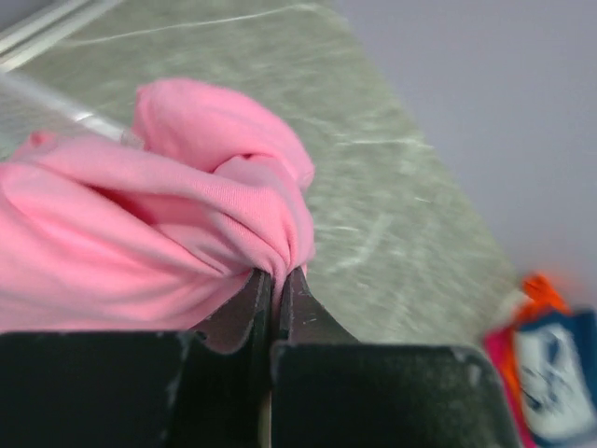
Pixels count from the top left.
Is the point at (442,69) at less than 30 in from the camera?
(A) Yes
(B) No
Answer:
A
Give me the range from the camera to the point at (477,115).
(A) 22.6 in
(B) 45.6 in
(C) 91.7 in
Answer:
A
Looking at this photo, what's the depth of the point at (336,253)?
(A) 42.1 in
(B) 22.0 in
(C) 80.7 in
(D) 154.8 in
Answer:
B
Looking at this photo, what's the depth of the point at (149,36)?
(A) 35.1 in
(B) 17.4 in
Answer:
B
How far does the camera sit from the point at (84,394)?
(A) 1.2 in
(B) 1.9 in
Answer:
A
